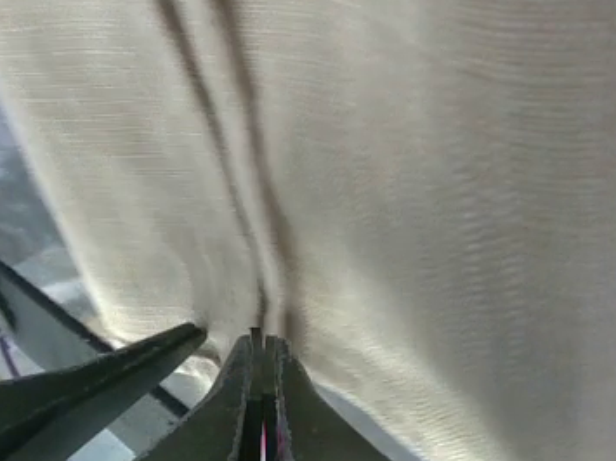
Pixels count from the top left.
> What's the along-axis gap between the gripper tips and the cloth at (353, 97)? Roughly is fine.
1 centimetre
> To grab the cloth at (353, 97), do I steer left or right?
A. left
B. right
B. right
